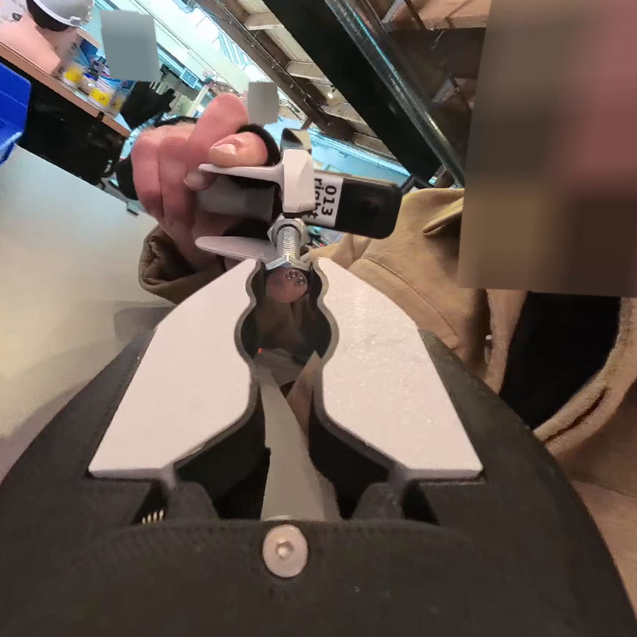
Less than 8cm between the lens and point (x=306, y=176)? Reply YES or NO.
NO.

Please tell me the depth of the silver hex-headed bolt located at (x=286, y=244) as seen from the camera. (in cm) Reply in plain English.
By my estimate, the silver hex-headed bolt located at (x=286, y=244) is 14.9cm from the camera.

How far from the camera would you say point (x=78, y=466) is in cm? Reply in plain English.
The z-distance from the camera to point (x=78, y=466) is 6.1cm.

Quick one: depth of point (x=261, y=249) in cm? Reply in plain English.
Along the camera's viewing axis, point (x=261, y=249) is 20.0cm out.

